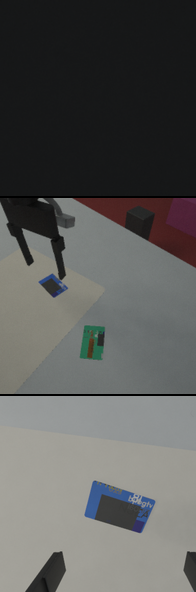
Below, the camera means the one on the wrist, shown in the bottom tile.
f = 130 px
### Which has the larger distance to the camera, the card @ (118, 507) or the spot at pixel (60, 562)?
the card @ (118, 507)

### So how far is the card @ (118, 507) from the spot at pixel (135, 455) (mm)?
about 69 millimetres

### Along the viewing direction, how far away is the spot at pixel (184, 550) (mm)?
about 174 millimetres

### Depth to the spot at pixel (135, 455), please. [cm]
about 15.5 centimetres

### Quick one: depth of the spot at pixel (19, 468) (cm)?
about 19.1 centimetres

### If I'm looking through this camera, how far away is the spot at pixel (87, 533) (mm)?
about 199 millimetres

